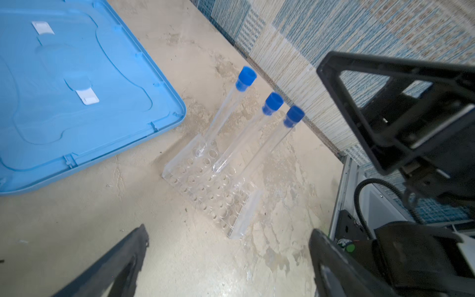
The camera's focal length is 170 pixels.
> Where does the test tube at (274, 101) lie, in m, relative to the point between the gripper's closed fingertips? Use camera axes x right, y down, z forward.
[0.048, -0.090, 0.073]
